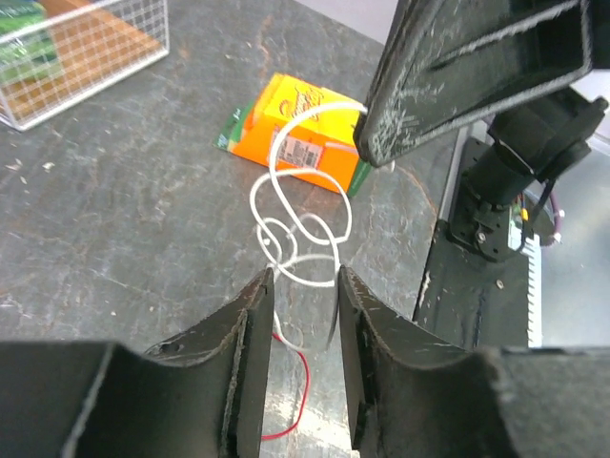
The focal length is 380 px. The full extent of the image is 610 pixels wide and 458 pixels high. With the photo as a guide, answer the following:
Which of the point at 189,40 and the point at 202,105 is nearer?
the point at 202,105

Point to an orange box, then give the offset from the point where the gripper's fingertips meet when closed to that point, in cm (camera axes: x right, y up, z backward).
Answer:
(305, 134), offset (-0.3, 10.9, -19.9)

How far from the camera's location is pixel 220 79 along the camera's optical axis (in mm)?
458

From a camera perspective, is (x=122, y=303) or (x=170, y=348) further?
(x=122, y=303)

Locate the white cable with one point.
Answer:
(295, 229)

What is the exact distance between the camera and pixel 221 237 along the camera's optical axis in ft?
1.092

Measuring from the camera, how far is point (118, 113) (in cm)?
38.2

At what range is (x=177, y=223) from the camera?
1.077 ft

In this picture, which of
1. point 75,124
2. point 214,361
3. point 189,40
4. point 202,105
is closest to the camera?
point 214,361

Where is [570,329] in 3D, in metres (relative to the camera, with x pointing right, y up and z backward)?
(0.267, -0.103, -0.381)

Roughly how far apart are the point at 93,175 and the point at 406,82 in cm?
31.0

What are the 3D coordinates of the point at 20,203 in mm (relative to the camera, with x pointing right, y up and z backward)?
(-235, 21, -299)

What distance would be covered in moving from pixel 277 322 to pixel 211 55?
364mm

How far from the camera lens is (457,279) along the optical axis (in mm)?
378

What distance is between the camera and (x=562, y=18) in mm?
121

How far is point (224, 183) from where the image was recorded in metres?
0.368

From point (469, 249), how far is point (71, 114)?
0.431 m

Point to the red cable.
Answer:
[308,380]

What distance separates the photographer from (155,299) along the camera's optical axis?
28.7 cm

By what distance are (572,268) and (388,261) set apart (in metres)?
0.241
